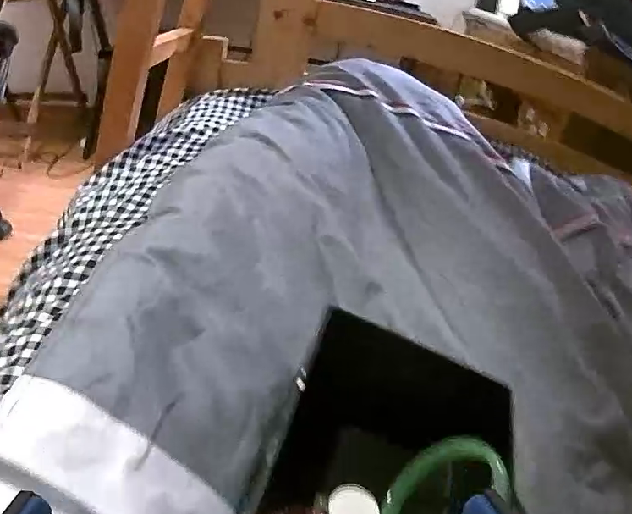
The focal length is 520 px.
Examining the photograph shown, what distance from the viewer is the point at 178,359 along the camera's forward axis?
10.26 inches

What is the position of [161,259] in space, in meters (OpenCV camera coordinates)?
(-0.091, 0.000, 0.300)

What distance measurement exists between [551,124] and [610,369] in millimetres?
863

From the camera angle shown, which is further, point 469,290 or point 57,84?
point 57,84

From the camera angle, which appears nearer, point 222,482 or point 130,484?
point 130,484

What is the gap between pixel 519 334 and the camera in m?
0.393

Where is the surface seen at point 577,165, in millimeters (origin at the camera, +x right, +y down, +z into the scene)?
(516, -200, 938)

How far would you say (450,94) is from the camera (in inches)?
77.48

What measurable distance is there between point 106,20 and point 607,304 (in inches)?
76.86

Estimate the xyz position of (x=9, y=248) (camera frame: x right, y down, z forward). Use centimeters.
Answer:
(-84.7, -5.6, 128.7)

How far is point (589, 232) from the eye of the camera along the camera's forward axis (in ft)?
1.966

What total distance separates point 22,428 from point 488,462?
0.729 ft

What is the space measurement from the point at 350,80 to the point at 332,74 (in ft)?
0.096

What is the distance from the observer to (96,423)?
0.207m

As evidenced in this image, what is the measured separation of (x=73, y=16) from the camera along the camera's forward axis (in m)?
1.479

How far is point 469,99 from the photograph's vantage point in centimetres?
182.5

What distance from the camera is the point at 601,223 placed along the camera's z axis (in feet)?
1.954

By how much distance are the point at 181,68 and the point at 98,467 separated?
0.820 m

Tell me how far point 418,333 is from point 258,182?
16.8 centimetres

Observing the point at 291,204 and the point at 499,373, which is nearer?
the point at 499,373

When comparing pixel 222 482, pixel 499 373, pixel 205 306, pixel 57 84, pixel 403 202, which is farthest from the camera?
pixel 57 84

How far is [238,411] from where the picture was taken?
0.266 m

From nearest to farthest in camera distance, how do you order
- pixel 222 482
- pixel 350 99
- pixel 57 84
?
pixel 222 482, pixel 350 99, pixel 57 84
